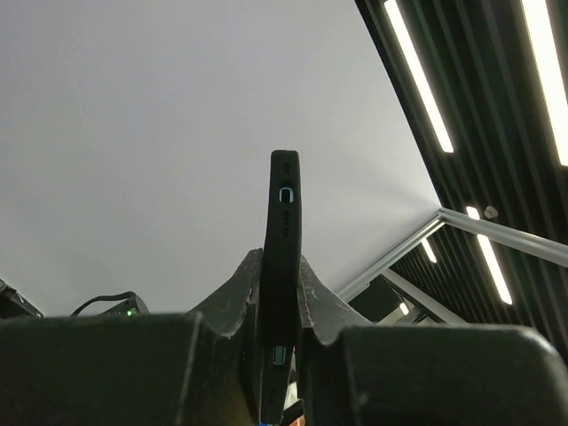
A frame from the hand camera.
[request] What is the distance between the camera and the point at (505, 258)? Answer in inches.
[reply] 119
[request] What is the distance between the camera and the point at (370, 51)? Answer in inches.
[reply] 32
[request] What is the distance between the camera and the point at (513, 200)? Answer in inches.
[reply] 95
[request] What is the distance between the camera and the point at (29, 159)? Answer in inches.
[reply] 27
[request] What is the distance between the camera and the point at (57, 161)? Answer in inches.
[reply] 27
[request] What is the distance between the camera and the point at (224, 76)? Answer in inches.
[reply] 29
